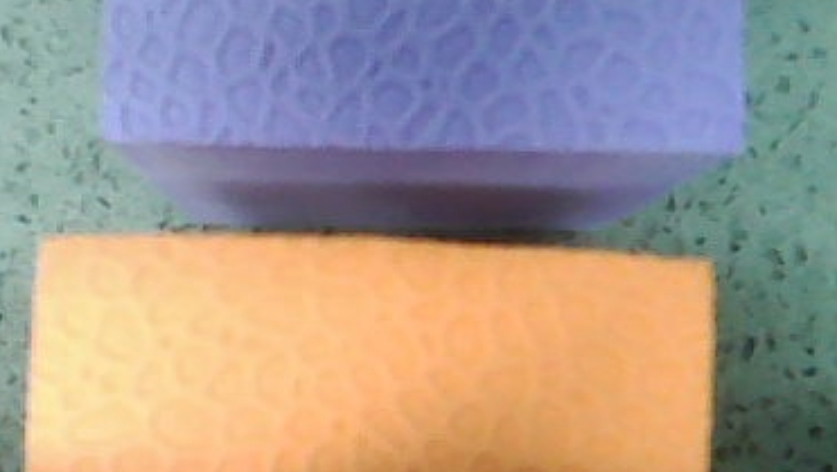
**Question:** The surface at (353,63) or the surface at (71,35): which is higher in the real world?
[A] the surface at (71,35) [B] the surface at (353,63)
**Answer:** [B] the surface at (353,63)

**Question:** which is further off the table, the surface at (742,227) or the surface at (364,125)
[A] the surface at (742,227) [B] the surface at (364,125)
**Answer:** [B] the surface at (364,125)

